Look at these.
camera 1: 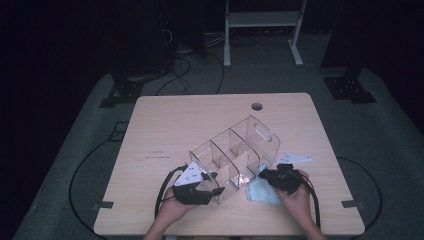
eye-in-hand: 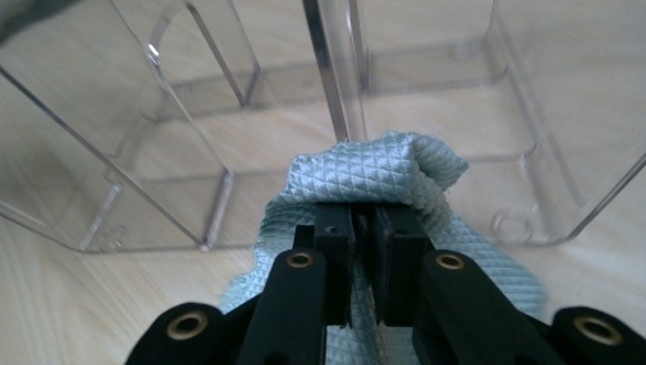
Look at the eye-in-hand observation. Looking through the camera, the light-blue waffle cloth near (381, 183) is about 88 mm away.
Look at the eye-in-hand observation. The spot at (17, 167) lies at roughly 242 mm from the camera.
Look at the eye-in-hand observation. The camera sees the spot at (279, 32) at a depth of 273 mm.
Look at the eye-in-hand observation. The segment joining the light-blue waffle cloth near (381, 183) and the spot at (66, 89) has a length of 334 mm.
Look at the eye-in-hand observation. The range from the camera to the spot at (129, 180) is 208 mm.
